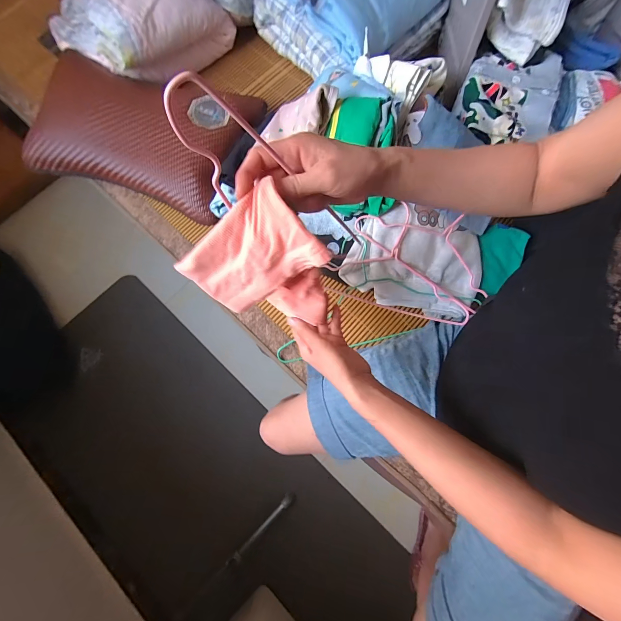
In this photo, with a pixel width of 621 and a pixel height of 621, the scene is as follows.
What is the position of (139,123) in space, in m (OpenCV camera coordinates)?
(-0.350, -0.381, 0.599)

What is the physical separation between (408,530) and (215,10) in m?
1.447

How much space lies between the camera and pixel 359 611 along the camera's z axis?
816 millimetres

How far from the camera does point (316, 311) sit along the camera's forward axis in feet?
1.327

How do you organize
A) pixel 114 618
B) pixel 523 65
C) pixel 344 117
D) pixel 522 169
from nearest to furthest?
pixel 522 169 → pixel 344 117 → pixel 523 65 → pixel 114 618

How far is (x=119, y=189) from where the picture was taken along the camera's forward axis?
25.95 inches

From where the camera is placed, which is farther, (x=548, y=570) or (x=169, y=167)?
(x=169, y=167)

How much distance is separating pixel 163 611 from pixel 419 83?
1.395 m

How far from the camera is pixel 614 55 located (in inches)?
22.47

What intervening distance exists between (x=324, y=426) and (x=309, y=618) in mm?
767

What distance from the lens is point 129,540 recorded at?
894mm

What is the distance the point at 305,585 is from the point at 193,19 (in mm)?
1458

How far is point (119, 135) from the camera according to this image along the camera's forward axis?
606 mm

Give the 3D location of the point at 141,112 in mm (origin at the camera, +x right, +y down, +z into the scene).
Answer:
(-347, -406, 601)

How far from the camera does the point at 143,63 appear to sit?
0.614 metres

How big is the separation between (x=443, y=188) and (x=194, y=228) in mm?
503

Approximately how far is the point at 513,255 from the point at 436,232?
0.522 ft

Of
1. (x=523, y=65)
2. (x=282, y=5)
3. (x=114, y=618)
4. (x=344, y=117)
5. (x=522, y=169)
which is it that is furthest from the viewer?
(x=114, y=618)

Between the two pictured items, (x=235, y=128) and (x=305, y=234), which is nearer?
(x=305, y=234)

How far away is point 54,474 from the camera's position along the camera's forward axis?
906mm

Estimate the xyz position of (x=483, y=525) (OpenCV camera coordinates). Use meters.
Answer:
(0.154, 0.191, 0.260)

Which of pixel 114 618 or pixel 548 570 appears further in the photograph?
pixel 114 618

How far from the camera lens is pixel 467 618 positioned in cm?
41.6
